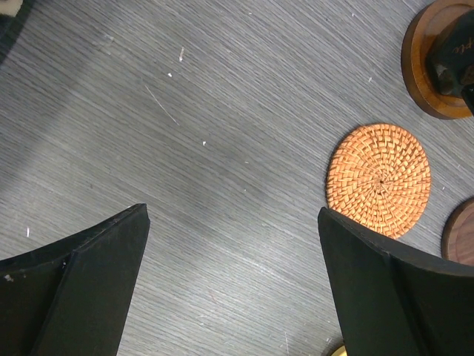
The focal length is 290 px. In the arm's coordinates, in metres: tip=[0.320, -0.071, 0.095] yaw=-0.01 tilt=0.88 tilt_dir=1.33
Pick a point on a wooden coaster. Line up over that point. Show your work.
Wooden coaster: pixel (432, 20)
Going straight down, the gripper lands at: (207, 197)
Error right in the picture ≈ 0.191 m
Error up in the picture ≈ 0.153 m
Picture right, in the arm's axes = (cos(yaw), sin(yaw)) = (cos(-0.01), sin(-0.01)) = (1.000, -0.010)
Picture up, in the arm's axes = (-sin(yaw), cos(yaw)) = (0.010, 1.000)
Move = error right * picture right + error up * picture up = 0.191 * (1.000, -0.010) + 0.153 * (0.010, 1.000) = (0.193, 0.151) m
Goal = tip + move = (0.320, -0.071) + (0.193, 0.151) = (0.513, 0.080) m
Distance to move = sqrt(0.193^2 + 0.151^2) = 0.245 m
Lined up before the move (within 0.02 m)? 0.245 >= 0.02, so no
